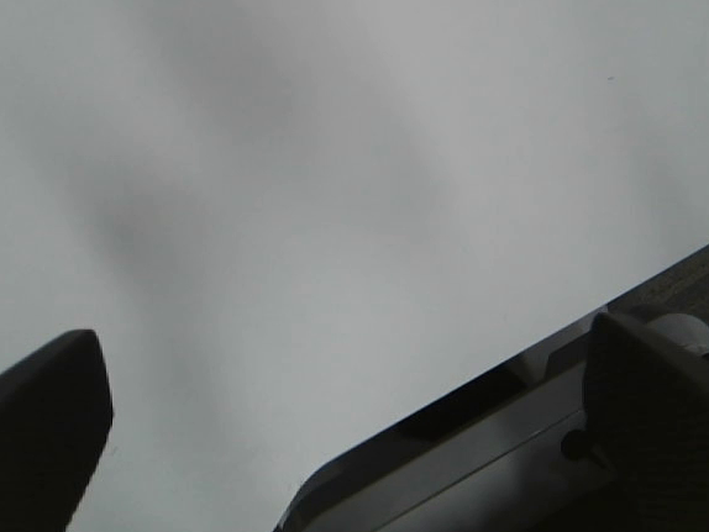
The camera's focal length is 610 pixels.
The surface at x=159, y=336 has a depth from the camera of two hundred ninety millimetres.
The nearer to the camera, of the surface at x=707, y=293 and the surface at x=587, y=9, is the surface at x=587, y=9.
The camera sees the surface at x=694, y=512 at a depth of ninety-three millimetres.
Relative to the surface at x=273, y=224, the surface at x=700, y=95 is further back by fifty-two millimetres.
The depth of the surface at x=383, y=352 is three hundred nineteen millimetres.
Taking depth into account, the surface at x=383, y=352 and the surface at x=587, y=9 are two hundred thirteen millimetres apart.
